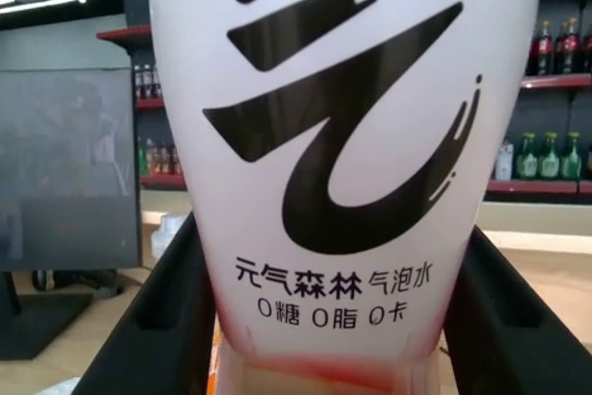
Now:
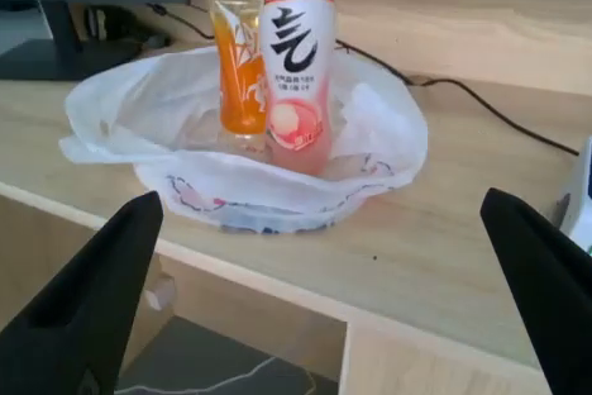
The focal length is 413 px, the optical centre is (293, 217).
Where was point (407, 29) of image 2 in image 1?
hidden
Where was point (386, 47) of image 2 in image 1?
hidden
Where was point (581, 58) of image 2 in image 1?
[562, 301]
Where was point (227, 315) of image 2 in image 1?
out of view
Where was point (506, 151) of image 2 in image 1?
out of view
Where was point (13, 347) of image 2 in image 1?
on the gripper
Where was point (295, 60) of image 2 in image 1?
out of view
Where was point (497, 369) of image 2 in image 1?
out of view
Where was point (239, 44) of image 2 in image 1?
hidden
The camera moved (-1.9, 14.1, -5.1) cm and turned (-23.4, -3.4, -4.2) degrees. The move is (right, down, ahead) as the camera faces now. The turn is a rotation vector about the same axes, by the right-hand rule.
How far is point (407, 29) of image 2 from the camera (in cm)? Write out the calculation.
Match in image 1: hidden, so can't triangulate
Depth by eye ≈ 63.6 cm
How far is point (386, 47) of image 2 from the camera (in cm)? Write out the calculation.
Match in image 1: hidden, so can't triangulate
Depth by eye ≈ 66.7 cm
